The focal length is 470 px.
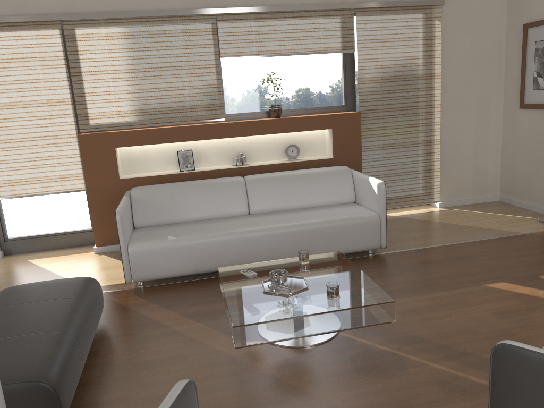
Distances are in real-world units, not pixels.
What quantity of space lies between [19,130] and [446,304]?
4082 mm

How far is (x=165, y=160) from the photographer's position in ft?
16.5

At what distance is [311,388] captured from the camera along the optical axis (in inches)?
93.2

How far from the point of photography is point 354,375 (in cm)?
245

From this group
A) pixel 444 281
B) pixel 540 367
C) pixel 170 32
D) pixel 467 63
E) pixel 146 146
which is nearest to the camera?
pixel 540 367

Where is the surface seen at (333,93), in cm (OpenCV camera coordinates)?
(69, -125, 533)

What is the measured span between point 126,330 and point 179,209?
1.42m

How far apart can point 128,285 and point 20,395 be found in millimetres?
1877

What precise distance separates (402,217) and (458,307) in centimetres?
231

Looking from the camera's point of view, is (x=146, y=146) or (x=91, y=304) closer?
(x=91, y=304)

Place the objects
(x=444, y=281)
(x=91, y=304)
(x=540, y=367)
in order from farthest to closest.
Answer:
(x=444, y=281) → (x=91, y=304) → (x=540, y=367)

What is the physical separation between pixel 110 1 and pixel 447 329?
4061mm

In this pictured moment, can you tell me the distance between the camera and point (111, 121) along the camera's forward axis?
467 centimetres

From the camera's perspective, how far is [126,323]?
3.22 meters

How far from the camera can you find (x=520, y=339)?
2.67 meters

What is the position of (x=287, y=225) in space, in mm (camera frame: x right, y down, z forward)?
(126, 180, 3935)

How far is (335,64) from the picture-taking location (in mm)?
5262

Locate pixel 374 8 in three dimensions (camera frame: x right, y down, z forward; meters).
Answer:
(1.07, -2.05, 4.95)

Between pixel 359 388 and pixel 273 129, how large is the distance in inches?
123

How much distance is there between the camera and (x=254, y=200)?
441 centimetres

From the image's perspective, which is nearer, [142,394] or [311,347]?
[142,394]

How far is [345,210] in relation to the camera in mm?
4296

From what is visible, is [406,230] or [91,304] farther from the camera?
[406,230]
